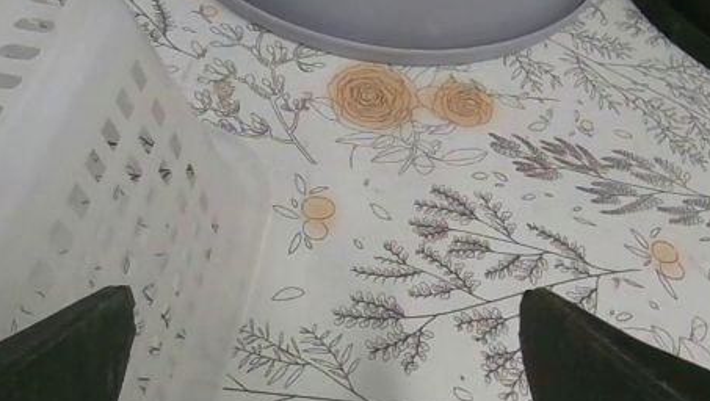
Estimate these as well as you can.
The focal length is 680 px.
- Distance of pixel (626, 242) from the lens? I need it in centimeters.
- The range from the camera to pixel (626, 242) is 26.9 centimeters.
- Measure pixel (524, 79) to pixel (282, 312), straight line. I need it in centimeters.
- From pixel (524, 79) to pixel (282, 312) it is 16.4 centimeters.
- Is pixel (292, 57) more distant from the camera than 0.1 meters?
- yes
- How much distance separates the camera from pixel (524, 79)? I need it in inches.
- The depth of pixel (524, 79) is 12.5 inches.
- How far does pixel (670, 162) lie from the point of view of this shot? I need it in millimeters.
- Seen from the camera, pixel (670, 162) lies at a depth of 298 millimeters.
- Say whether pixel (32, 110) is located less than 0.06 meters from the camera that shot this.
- no
